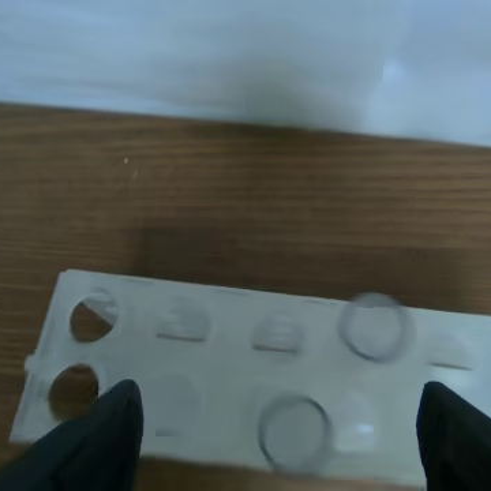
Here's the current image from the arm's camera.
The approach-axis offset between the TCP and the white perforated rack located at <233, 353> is 4.2cm.
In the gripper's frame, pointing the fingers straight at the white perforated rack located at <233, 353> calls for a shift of 1.6cm to the left and 2.0cm down.
